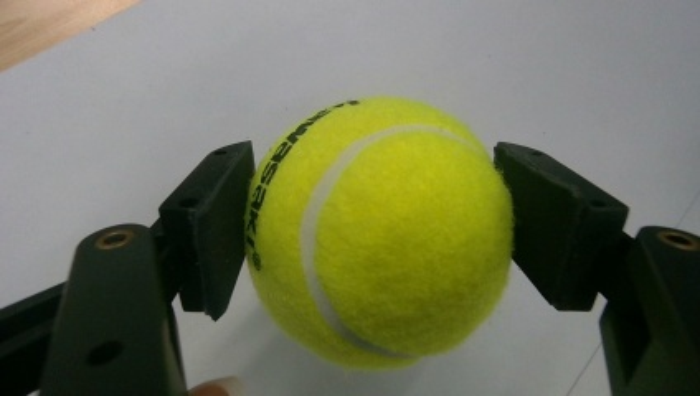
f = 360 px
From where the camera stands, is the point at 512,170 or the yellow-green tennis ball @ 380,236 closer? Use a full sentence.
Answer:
Out of the point at 512,170 and the yellow-green tennis ball @ 380,236, closest to the camera is the yellow-green tennis ball @ 380,236.
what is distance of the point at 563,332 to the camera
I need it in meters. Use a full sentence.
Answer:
Relative to the camera, the point at 563,332 sits at a depth of 0.165 meters.
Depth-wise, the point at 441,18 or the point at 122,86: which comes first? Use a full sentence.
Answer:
Of the point at 122,86 and the point at 441,18, the one nearer the lens is the point at 122,86.
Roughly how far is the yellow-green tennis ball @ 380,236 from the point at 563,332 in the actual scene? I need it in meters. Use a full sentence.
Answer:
The segment joining the yellow-green tennis ball @ 380,236 and the point at 563,332 has a length of 0.153 meters.
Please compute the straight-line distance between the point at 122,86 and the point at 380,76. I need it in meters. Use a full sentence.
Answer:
From the point at 122,86 to the point at 380,76 it is 0.139 meters.
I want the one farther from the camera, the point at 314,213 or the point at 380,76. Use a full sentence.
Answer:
Out of the point at 314,213 and the point at 380,76, the one further from the camera is the point at 380,76.
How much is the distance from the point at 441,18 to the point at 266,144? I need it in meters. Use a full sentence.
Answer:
A string stretched from the point at 441,18 to the point at 266,144 would measure 0.139 meters.
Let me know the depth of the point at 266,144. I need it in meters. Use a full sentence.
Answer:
From the lens, the point at 266,144 is about 0.183 meters away.
